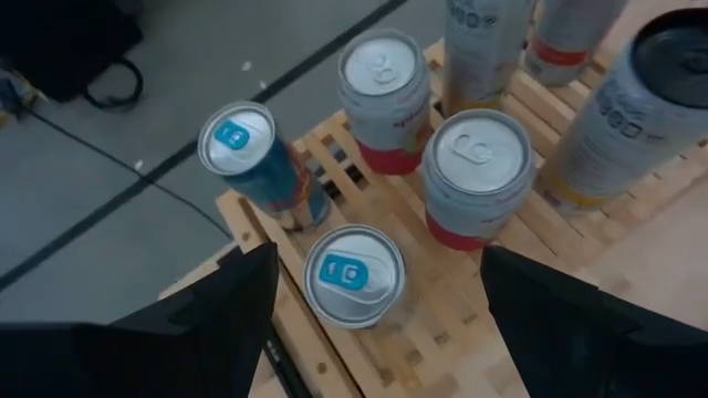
**If the camera photo were rotated 180 degrees, which side of the blue-topped can at (245, 153) would the silver can at (355, 266) appear on: left or right?
[A] right
[B] left**
B

**Suppose someone mistakenly exchanged the positions of the silver can at (355, 266) and the blue-topped can at (245, 153). Would the blue-topped can at (245, 153) end up on the right or left of the silver can at (355, 266) from this camera's view?
[A] left
[B] right**
B

